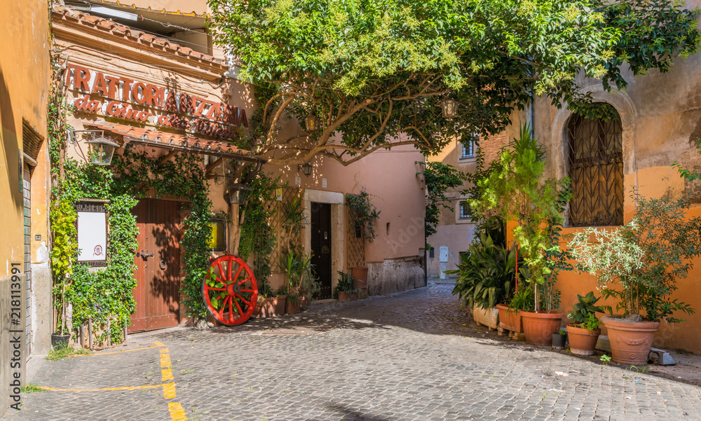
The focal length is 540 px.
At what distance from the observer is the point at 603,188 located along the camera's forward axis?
8.27 meters

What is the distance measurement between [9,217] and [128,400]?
1.95m

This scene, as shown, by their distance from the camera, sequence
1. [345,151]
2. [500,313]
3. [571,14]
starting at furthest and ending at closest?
[345,151] → [500,313] → [571,14]

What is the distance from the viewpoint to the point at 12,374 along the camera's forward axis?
4836 millimetres

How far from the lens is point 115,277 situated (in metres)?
7.67

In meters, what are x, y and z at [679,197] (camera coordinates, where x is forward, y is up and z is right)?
(7.18, 0.18, 4.34)

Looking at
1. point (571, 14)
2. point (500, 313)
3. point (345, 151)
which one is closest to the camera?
point (571, 14)

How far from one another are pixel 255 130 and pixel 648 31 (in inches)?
258

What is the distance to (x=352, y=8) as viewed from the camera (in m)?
7.47

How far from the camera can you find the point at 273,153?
10.9 metres

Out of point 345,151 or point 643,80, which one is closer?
point 643,80

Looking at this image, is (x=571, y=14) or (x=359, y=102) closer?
(x=571, y=14)

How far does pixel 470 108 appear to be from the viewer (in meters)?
9.56

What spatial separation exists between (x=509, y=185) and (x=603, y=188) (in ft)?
5.28

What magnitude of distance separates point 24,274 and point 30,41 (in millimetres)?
2664

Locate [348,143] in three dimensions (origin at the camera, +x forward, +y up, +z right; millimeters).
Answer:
(11312, 1397, -36)

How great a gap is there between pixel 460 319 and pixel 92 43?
7.67 m

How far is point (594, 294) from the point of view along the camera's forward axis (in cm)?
775

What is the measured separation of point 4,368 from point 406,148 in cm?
1306

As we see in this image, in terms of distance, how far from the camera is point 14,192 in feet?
16.7

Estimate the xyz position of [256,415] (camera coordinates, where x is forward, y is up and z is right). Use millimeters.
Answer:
(4477, -1688, -769)

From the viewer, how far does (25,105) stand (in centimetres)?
572
